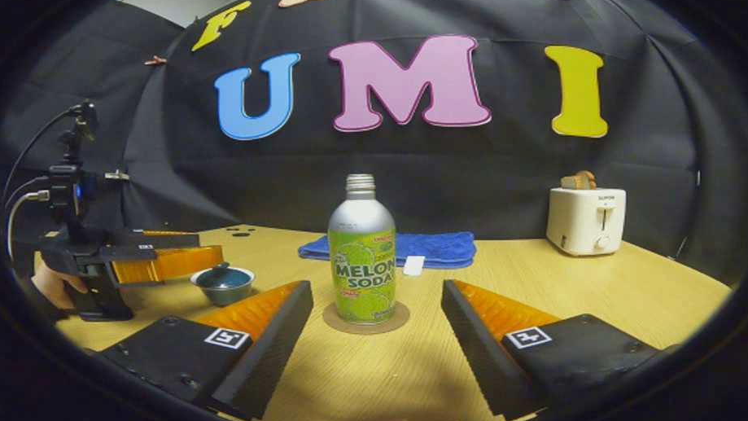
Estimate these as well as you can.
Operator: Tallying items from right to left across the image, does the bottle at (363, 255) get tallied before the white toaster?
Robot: no
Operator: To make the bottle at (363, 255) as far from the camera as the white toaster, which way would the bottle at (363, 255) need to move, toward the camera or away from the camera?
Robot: away from the camera
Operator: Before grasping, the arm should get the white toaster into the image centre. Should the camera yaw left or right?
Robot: right
